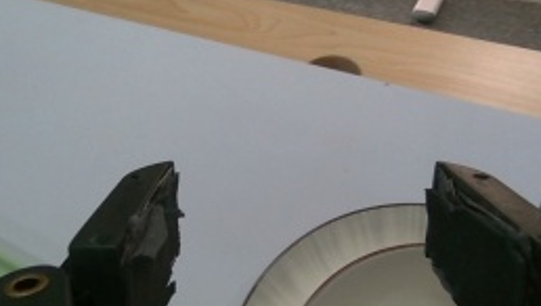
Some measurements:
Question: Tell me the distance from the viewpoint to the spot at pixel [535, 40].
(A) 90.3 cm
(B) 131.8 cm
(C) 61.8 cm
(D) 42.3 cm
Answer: B

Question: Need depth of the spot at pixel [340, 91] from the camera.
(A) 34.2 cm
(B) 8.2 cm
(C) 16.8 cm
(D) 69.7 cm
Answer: A

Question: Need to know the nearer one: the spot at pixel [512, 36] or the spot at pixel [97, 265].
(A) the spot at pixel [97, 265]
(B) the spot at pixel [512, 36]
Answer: A

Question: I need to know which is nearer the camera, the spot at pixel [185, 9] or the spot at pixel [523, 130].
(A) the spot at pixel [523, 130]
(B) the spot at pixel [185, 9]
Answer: A

